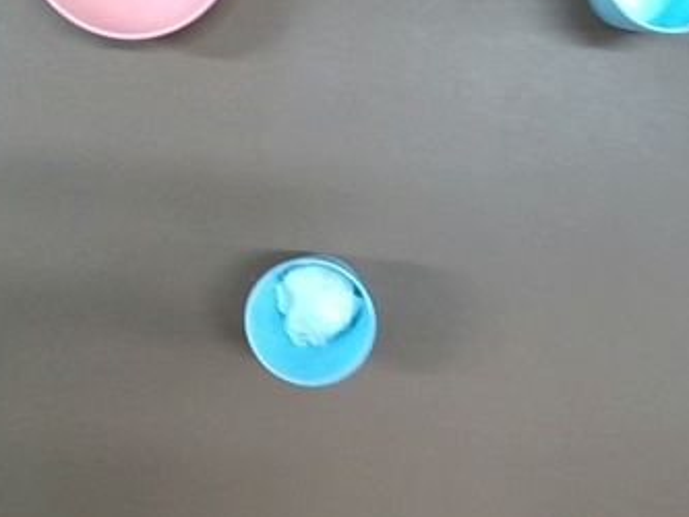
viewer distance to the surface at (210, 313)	0.562 m
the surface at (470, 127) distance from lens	0.529 m
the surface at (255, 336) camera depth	0.531 m
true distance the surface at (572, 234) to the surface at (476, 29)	0.151 m
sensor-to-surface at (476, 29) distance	0.518 m
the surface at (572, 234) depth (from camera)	0.537 m
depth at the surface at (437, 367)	0.559 m
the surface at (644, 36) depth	0.513 m
